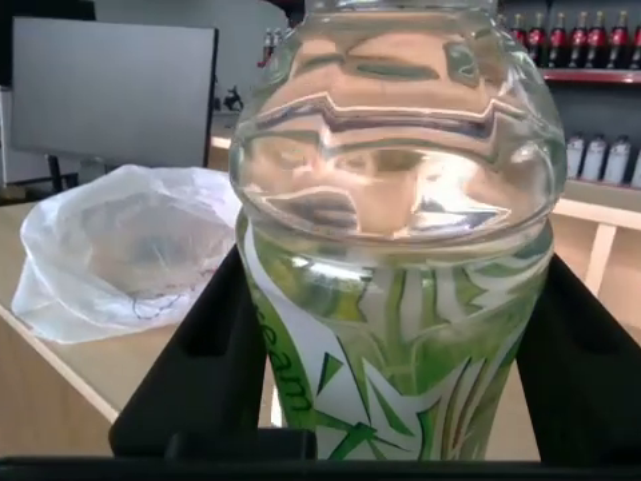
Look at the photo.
[INFO] viewer distance to point column 580, row 115: 193.0 cm
[INFO] line length point column 130, row 55 to point column 160, row 62: 8.7 cm
[INFO] deeper object, point column 152, row 76 vs point column 124, row 325: Point column 152, row 76
[INFO] depth at point column 148, row 126: 94.2 cm
[INFO] point column 130, row 55 depth (from camera): 95.0 cm
[INFO] estimated depth of point column 160, row 62: 91.6 cm
[INFO] depth at point column 564, row 74: 181.3 cm
